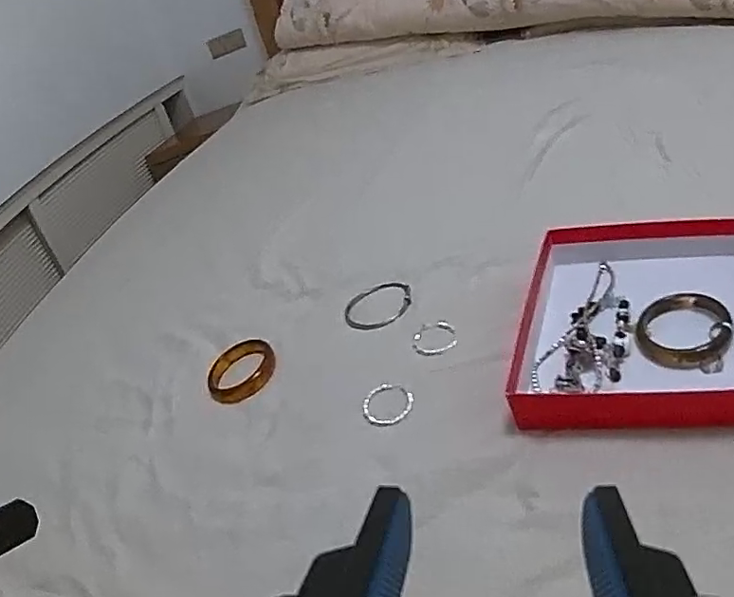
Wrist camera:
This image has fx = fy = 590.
In camera coordinates, the spot at pixel (234, 83) has a depth of 88.5 inches.
The range from the camera to the spot at pixel (0, 382) is 31.8 inches.
Of the two, the spot at pixel (608, 59) and the spot at pixel (627, 440), the farther is the spot at pixel (608, 59).
The spot at pixel (705, 10) sits 44.5 inches from the camera.
